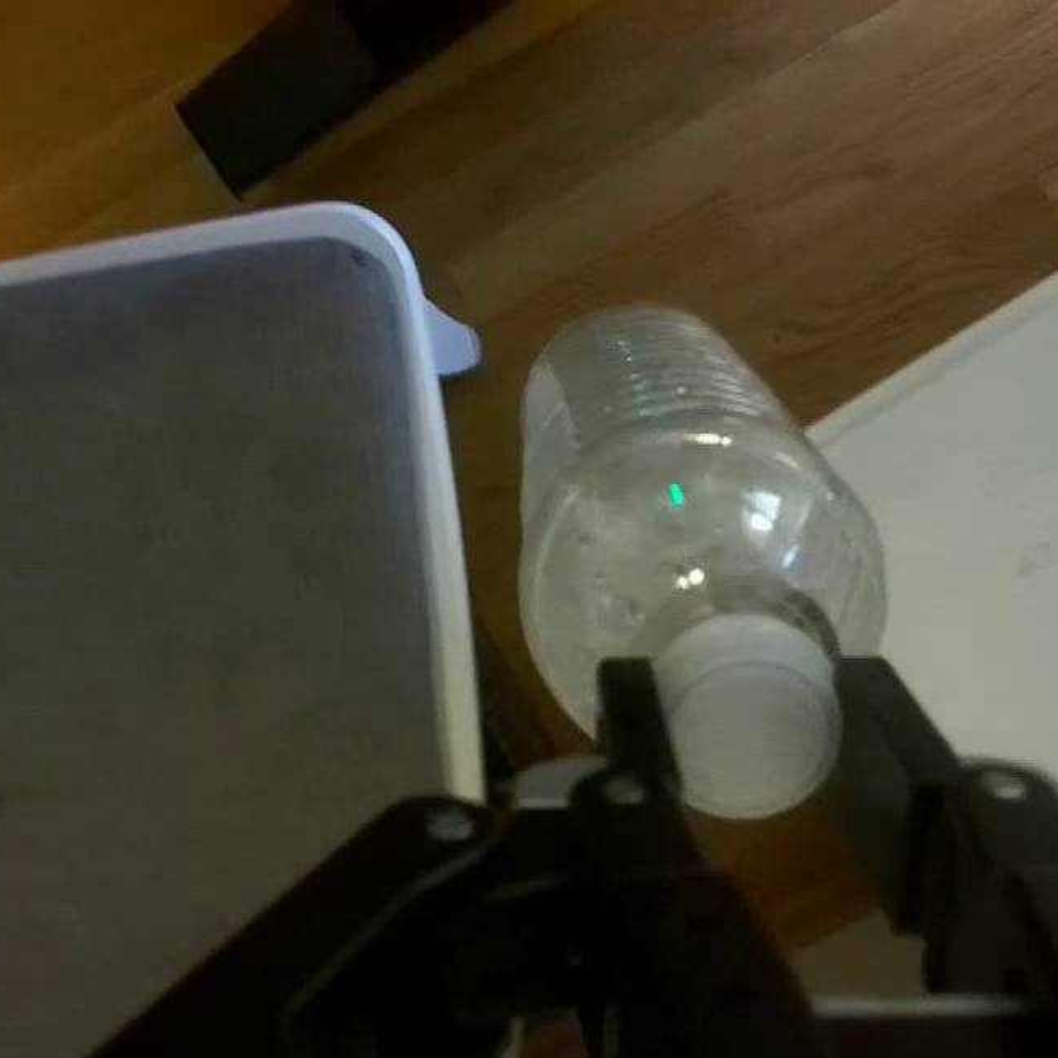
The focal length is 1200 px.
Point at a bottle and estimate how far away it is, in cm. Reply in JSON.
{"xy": [698, 532], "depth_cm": 19.1}
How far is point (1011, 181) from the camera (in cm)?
95.3
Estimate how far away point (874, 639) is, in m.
0.20
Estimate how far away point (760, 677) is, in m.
0.16
